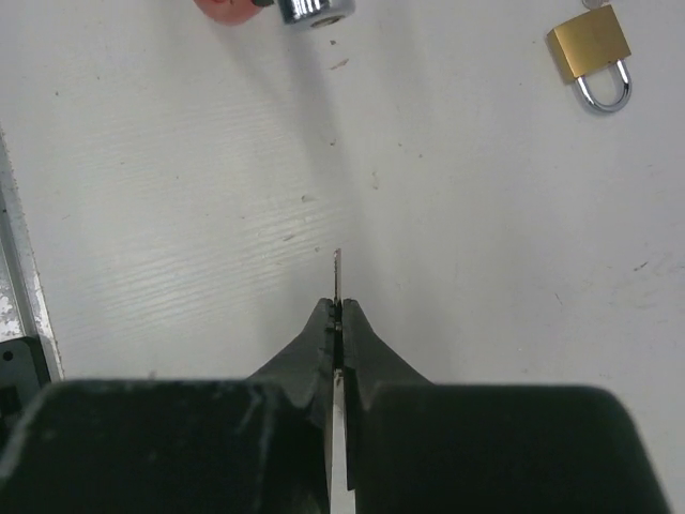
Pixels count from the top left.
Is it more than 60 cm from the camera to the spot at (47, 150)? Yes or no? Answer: no
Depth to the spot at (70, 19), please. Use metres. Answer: It's roughly 0.28 m from the lens.
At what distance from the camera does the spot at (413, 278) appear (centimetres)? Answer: Depth: 29 cm.
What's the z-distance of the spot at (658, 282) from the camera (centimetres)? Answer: About 30 cm.
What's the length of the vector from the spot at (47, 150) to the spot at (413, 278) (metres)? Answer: About 0.26 m apart.
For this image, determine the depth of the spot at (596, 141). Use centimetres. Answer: The spot at (596, 141) sits about 30 cm away.
